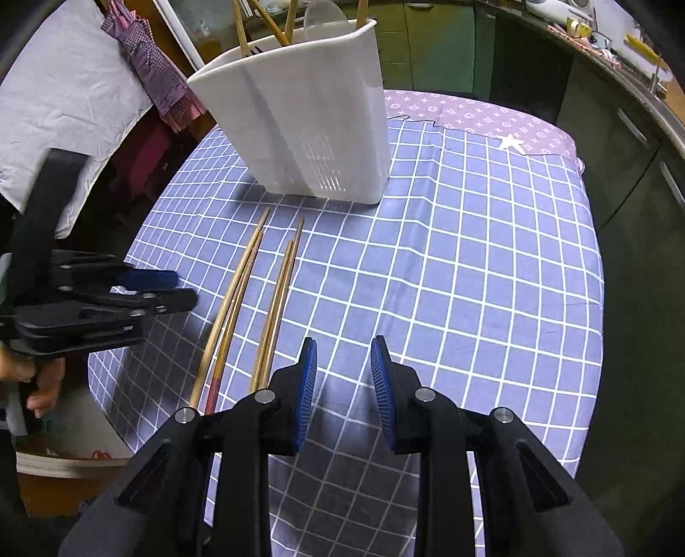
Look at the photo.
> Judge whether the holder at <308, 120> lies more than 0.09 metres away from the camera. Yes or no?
Yes.
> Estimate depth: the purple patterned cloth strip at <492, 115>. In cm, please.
Depth: 26.1 centimetres.
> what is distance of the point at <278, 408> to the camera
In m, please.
Somewhere near 0.075 metres.
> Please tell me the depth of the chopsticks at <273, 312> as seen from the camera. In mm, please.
Approximately 214 millimetres.
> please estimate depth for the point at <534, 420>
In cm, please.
About 13.6 centimetres.
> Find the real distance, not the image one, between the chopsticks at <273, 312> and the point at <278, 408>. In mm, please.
The distance is about 144 millimetres.
